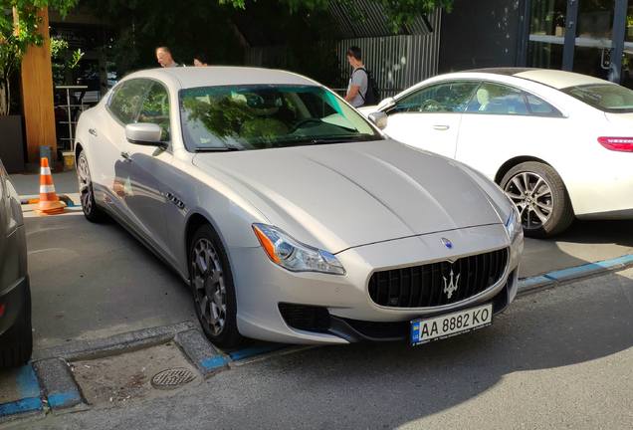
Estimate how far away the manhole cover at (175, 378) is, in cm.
355.1
